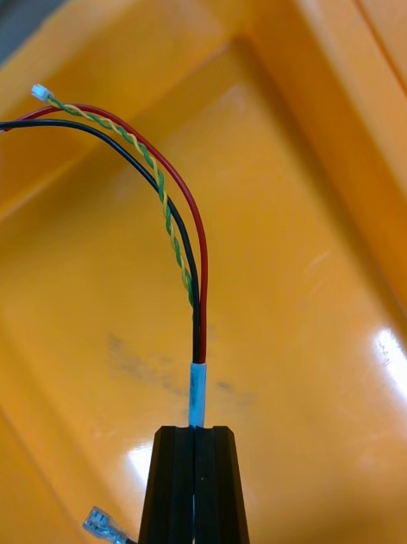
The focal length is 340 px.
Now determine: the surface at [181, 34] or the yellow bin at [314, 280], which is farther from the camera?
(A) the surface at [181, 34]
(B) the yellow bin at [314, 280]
(B) the yellow bin at [314, 280]
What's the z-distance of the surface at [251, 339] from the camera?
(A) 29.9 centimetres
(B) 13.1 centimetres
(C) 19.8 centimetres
(C) 19.8 centimetres
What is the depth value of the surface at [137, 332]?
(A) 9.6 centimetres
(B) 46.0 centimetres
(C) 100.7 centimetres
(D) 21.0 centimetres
(D) 21.0 centimetres
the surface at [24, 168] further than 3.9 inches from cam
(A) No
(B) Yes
(B) Yes
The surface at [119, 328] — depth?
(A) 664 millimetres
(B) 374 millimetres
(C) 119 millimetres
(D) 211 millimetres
(D) 211 millimetres
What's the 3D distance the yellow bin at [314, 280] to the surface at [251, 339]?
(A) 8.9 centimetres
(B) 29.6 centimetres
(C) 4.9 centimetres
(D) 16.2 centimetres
(C) 4.9 centimetres
